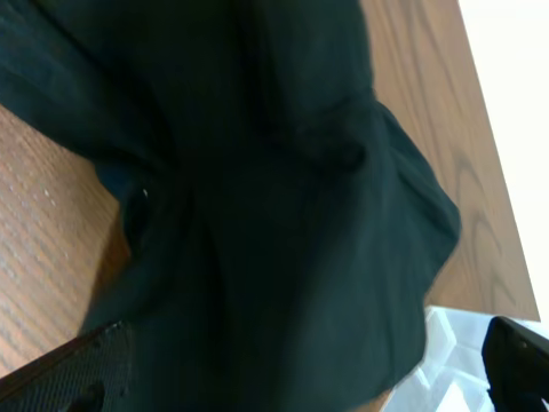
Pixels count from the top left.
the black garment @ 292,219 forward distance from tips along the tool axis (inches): 3.3
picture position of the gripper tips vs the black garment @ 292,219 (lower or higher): lower
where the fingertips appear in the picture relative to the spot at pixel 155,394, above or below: above
